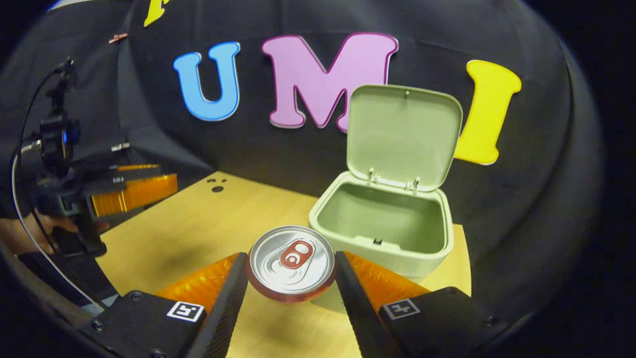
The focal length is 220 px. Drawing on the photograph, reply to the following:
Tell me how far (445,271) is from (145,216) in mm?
1028

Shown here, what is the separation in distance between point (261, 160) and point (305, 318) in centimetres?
59.8

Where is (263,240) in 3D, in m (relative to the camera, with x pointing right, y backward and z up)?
(-0.035, -0.130, -0.046)

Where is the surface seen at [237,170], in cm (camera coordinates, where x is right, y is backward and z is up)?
(-34.6, -85.6, 4.2)

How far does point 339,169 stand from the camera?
24.97 inches

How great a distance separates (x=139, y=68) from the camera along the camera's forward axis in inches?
21.98

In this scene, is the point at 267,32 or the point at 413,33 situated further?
the point at 267,32

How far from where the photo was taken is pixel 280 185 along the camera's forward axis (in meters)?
0.82

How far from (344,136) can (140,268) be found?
72.2cm

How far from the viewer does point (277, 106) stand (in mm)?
558

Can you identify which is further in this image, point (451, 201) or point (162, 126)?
point (162, 126)

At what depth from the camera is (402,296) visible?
8.8 centimetres

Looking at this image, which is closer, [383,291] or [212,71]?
[383,291]

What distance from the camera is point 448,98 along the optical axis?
0.25 metres

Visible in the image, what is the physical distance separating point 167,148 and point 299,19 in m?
0.88

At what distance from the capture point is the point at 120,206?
13.9 cm

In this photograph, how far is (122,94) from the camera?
0.58m

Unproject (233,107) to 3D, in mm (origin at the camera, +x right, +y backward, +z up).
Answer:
(-264, -597, 261)

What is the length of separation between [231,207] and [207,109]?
41.3 cm

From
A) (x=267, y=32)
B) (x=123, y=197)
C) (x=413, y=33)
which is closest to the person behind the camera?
(x=123, y=197)

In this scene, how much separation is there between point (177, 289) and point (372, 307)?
0.10 m

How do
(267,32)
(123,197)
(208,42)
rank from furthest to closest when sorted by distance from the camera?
(208,42), (267,32), (123,197)

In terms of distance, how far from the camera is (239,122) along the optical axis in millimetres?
646
